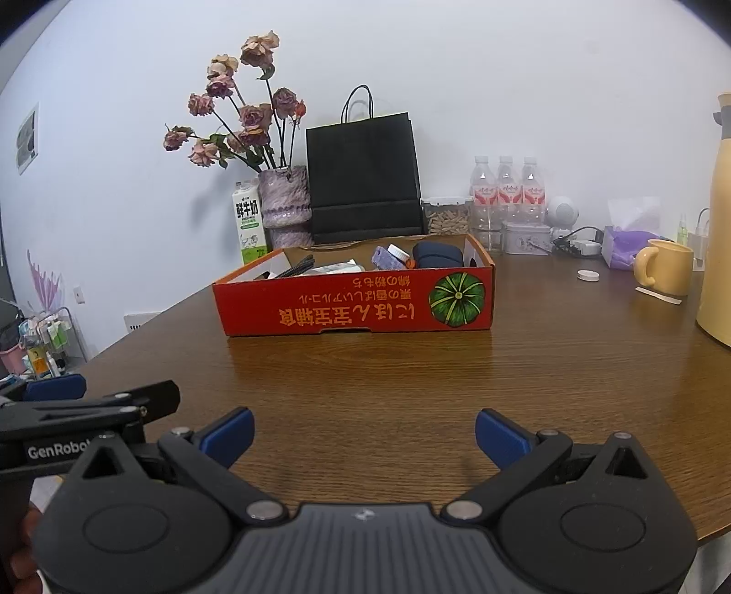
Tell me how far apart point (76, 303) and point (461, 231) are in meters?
1.807

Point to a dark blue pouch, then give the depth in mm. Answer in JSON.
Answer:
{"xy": [436, 256], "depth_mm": 433}

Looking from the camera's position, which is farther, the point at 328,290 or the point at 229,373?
the point at 328,290

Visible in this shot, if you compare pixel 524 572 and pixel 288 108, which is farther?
pixel 288 108

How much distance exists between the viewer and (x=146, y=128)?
33.63 inches

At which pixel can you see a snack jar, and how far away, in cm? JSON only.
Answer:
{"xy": [448, 215], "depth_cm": 70.5}

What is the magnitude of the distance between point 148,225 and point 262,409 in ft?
3.649

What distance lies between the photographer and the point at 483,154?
72.2cm

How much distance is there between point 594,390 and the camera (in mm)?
230

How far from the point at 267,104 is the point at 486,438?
771 mm

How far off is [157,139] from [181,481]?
1.249 meters

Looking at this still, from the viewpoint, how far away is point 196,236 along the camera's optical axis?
0.983m

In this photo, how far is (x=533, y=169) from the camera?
68.3 cm

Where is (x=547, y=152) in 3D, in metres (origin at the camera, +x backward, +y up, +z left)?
(-0.676, 0.443, -0.452)

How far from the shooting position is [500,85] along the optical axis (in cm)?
63.1

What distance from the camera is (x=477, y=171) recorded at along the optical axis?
722 millimetres

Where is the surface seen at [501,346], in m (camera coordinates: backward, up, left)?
(-0.319, -0.016, -0.134)

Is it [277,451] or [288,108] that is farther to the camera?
[288,108]

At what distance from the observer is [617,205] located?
0.523 m

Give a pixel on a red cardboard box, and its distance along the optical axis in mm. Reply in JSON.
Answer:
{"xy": [356, 303], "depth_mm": 363}

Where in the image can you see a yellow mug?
(664, 267)
